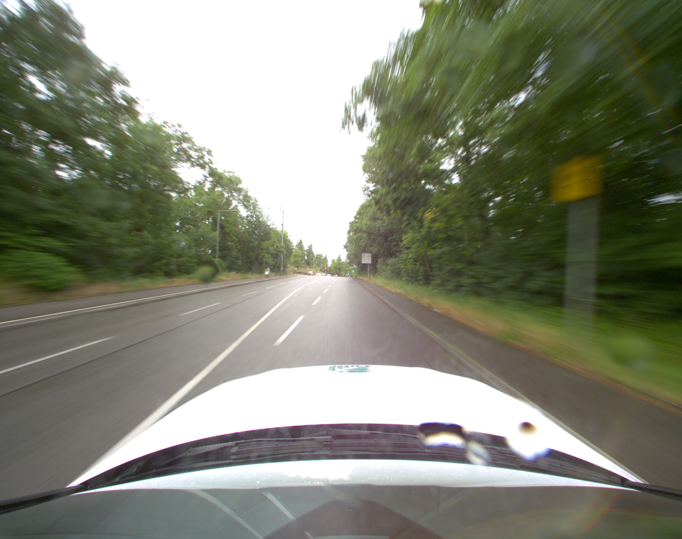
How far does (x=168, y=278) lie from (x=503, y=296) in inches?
991

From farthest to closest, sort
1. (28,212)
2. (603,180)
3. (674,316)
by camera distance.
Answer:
(28,212), (603,180), (674,316)

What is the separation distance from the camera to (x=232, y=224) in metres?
35.2

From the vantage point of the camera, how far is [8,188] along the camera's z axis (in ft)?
35.3

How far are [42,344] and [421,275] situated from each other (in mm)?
18436

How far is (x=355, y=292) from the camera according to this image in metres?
17.1

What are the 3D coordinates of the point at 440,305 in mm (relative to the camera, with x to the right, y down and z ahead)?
(3274, 1298, 8848)

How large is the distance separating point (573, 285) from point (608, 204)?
7.80 feet

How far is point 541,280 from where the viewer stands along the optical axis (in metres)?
6.26

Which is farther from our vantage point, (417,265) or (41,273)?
(417,265)

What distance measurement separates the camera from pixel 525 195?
6.94m

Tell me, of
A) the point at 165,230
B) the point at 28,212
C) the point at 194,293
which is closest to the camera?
the point at 28,212

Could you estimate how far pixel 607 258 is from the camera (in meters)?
5.02

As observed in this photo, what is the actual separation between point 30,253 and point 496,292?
18.2 m

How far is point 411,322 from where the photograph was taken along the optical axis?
23.2 ft

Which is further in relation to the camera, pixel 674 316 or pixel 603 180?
pixel 603 180

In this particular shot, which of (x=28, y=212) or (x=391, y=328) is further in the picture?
(x=28, y=212)

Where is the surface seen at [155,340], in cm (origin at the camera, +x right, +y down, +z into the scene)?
(-413, 156, 553)

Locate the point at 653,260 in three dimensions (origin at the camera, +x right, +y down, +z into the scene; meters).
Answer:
(5.12, -0.12, 4.24)

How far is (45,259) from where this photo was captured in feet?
35.2

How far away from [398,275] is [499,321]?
18252 millimetres

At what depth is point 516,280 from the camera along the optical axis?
7.42 m

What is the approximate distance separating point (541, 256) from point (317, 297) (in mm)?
9923
